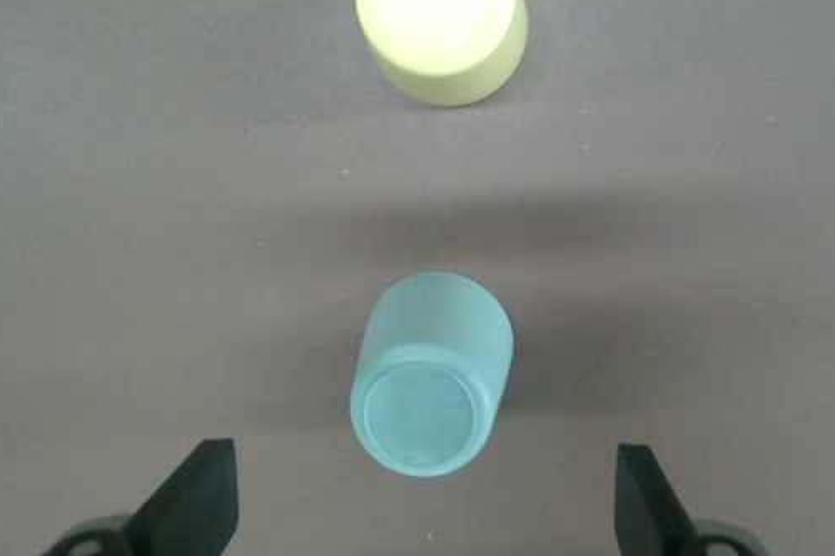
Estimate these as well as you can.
the light blue cup distance from lens: 0.247 meters
